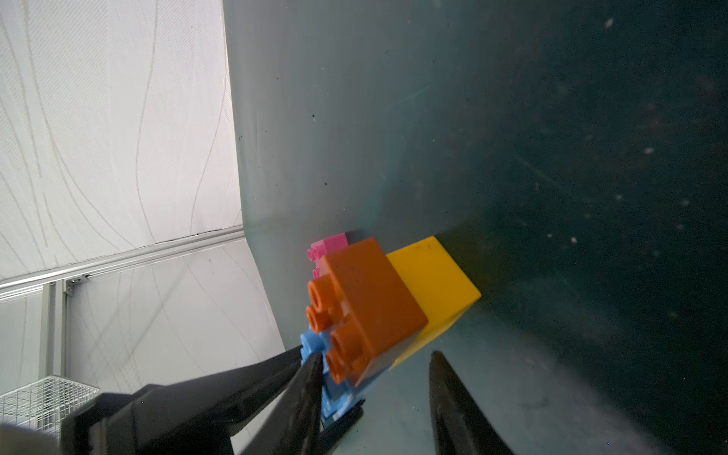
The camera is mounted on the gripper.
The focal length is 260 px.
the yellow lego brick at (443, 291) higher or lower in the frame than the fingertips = higher
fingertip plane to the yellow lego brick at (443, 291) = 1.7 cm
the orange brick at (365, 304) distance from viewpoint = 8.1 cm
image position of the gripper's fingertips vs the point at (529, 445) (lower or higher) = higher
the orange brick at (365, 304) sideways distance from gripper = 0.2 cm left
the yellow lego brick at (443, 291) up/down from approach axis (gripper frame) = 2.0 cm up
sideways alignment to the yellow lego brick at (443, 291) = 2.9 cm right
